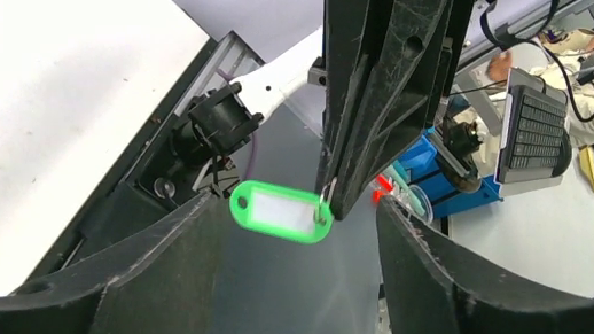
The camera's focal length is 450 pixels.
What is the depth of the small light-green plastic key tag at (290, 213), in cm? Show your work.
Real size: about 4.8 cm
Opposite edges: (229, 198), (332, 224)
Size in the image = sqrt((332 - 229)^2 + (224 - 198)^2) = 106 px
Distance from the camera = focal length * real size / size in the image = 450 * 4.8 / 106 = 20.4 cm
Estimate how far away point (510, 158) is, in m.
0.646
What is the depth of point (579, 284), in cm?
207.3
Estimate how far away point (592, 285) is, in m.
2.037
